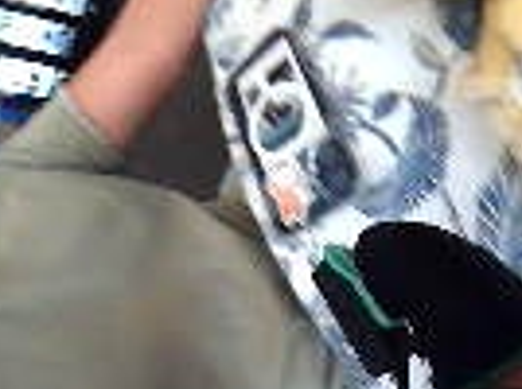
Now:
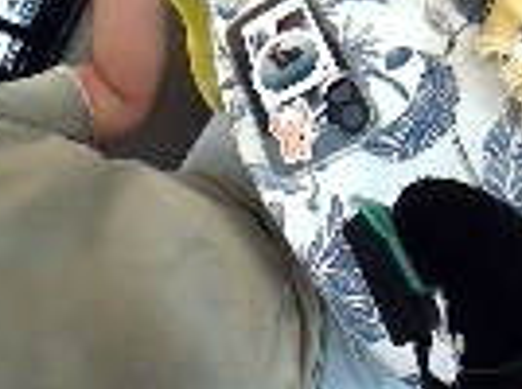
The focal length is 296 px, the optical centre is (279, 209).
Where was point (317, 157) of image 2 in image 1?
[313, 219]
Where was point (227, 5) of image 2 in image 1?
[225, 53]
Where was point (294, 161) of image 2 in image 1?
[291, 223]
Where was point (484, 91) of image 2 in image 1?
[478, 139]
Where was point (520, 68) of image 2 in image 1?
[516, 113]
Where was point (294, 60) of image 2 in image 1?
[284, 117]
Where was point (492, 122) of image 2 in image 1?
[487, 175]
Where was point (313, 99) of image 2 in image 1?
[304, 161]
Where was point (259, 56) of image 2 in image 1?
[254, 112]
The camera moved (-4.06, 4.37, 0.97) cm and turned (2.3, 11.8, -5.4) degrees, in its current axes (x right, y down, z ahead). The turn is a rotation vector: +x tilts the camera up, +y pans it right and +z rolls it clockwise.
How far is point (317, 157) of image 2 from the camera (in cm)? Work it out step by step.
Match in image 1: (313, 219)
Lens distortion: small
With the camera's turn undone = (313, 219) rotated by (-2.3, -11.8, 5.4) degrees = (250, 231)
Shift in y = 231 - 157 = 74 px
Pixels from centre = 231 - 209 = 22 px
Depth = (focal length * move down - pixels from centre * move ahead) / shift = (296 * 4.37 - 22 * 0.97) / 74 = (1293.52 - 21.34) / 74 = 1272.18 / 74 = 17.2 cm
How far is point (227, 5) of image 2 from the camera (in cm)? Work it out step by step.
Match in image 1: (225, 53)
Lens distortion: too large to triangulate
Estimated depth ≈ 22.8 cm
